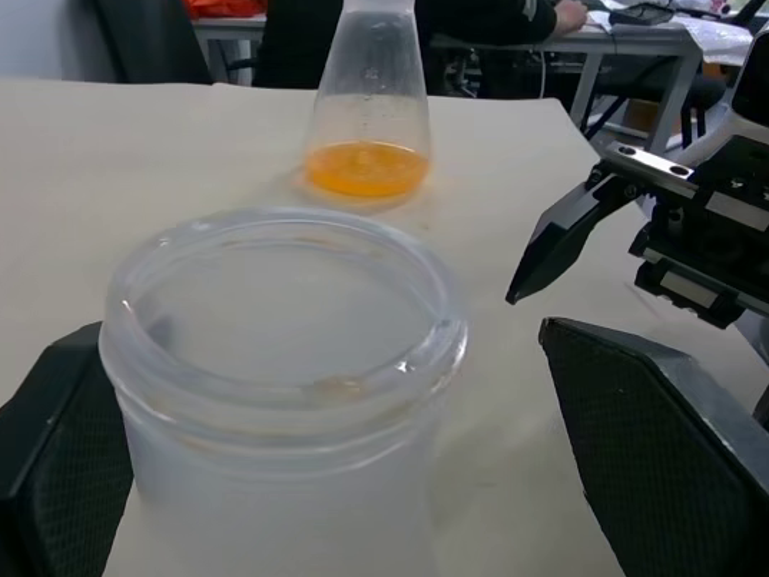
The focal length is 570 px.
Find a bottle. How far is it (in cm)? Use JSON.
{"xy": [368, 139], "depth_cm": 41.6}
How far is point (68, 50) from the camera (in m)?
0.975
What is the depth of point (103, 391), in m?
0.075
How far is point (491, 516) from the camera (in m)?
0.195
